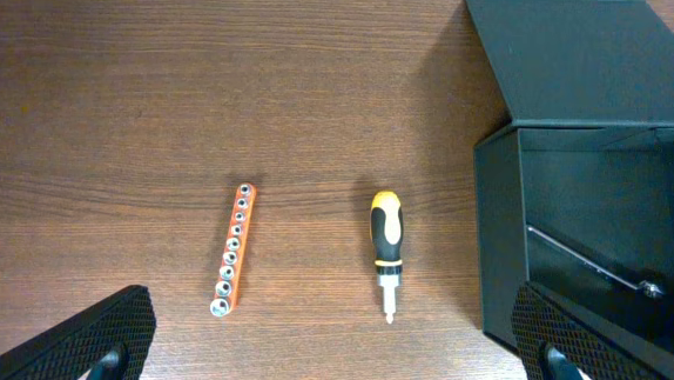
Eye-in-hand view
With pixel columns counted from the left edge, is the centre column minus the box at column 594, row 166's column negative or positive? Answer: Negative
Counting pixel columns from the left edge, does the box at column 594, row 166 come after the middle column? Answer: Yes
